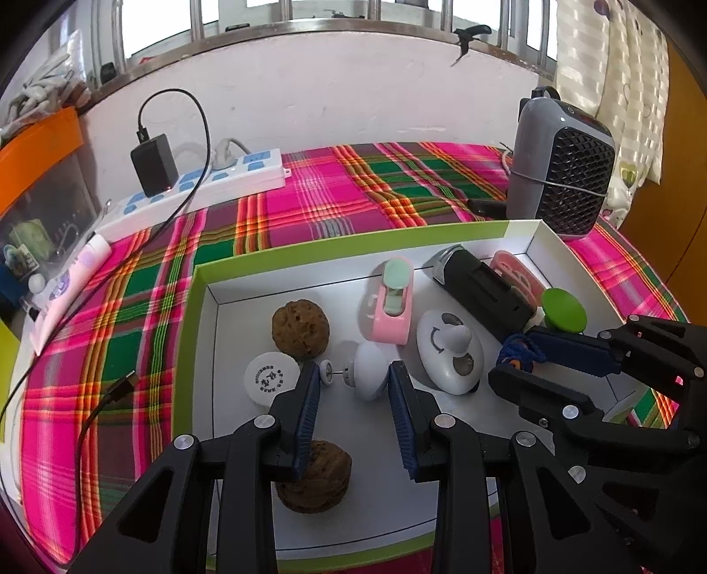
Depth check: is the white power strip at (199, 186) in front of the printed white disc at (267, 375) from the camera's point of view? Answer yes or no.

no

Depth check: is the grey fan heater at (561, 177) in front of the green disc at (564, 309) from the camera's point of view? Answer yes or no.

no

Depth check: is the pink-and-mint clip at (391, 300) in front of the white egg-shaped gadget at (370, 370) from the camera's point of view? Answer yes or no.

no

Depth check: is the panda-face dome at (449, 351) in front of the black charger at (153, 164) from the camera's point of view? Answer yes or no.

yes

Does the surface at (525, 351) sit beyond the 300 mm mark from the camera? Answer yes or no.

no

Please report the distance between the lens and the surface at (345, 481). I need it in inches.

3.3 in

